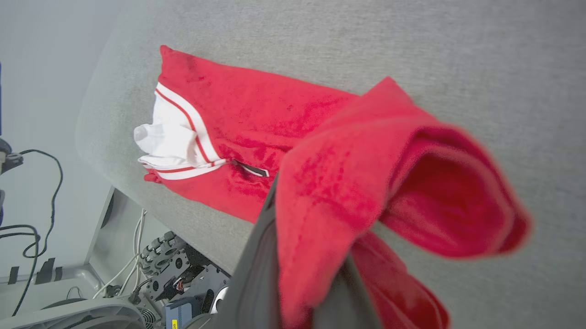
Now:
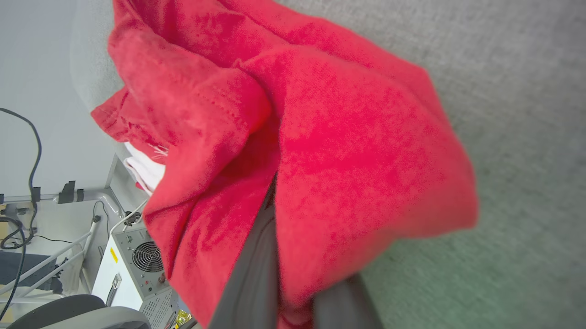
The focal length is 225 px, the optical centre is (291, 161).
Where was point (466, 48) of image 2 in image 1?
[288, 62]
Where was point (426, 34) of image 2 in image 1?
[276, 61]
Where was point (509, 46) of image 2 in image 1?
[300, 58]
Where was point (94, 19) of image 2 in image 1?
[109, 97]
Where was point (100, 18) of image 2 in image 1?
[115, 95]
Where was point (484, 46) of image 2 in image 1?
[293, 60]
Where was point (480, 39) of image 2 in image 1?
[291, 59]
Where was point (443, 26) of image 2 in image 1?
[281, 58]
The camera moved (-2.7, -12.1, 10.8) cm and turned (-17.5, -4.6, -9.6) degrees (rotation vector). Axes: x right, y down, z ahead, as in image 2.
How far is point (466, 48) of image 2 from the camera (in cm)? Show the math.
Match in image 1: (288, 62)
Lens distortion: too large to triangulate
Estimated depth ≈ 7.9 cm
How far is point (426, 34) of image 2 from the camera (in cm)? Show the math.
Match in image 1: (276, 61)
Lens distortion: small
Without the rotation = (276, 61) rotated by (17.5, 4.6, 9.6) degrees = (320, -37)
Parallax in x = 320 − 426 = -106 px
Pixels from centre = 320 − 291 = 29 px
Depth = (focal length × move right − pixels from centre × move ahead) / parallax = (225 × (-2.7) − 29 × 10.8) / (-106) = (-607.5 − 313.2) / (-106) = -920.7 / (-106) = 8.7 cm
